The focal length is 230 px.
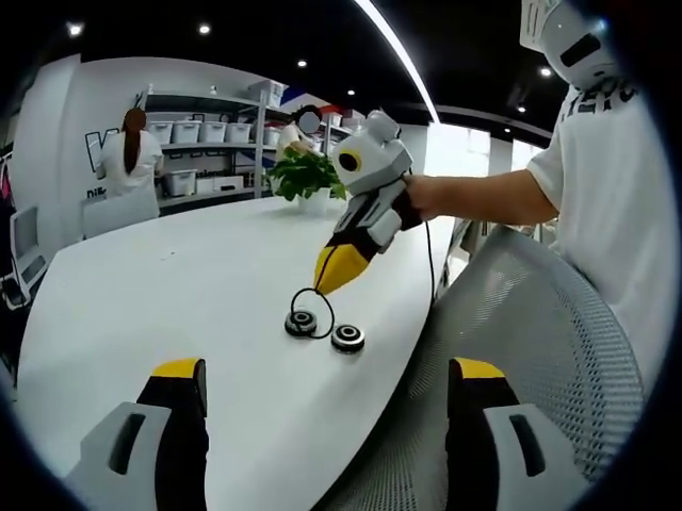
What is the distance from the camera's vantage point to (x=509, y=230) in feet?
0.870

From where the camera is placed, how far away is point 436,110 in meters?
3.954

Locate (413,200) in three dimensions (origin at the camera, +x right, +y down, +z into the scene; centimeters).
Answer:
(9.0, -6.8, 24.5)

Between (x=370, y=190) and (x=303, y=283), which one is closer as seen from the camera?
(x=370, y=190)

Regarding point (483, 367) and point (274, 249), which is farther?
point (274, 249)

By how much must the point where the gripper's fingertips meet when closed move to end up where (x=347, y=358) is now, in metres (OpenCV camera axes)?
(0.011, 0.061, 0.139)

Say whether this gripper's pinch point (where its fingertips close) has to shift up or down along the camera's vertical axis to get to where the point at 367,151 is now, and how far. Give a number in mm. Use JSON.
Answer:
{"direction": "up", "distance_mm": 163}

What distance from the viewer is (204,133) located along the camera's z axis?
1704 mm

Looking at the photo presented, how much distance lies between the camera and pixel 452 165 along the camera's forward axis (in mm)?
4794

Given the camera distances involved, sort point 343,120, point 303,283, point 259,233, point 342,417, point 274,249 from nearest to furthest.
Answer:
point 342,417 → point 303,283 → point 274,249 → point 259,233 → point 343,120

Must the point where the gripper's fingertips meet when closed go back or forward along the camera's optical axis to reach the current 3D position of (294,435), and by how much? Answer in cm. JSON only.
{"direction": "forward", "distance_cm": 3.9}

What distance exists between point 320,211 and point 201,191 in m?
1.913

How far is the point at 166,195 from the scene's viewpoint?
6.214ft

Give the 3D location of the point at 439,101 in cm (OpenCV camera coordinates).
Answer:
(232.1, -353.5, 374.5)

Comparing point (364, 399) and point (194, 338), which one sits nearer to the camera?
point (364, 399)

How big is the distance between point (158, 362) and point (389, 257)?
0.545 metres

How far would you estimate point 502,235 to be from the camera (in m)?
0.281

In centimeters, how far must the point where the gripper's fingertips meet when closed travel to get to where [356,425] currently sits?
11.3

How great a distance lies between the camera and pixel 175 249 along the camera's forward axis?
0.518m

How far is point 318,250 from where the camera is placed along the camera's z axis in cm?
58.7

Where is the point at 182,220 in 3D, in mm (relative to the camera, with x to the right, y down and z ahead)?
(-667, -168, 812)

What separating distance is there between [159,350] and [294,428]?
20.2cm

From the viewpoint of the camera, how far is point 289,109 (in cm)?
323.9

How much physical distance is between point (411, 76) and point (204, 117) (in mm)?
2993

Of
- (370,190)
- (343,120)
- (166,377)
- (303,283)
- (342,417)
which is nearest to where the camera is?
(166,377)

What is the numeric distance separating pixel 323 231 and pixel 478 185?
55.9 centimetres

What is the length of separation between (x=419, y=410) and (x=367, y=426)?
0.058m
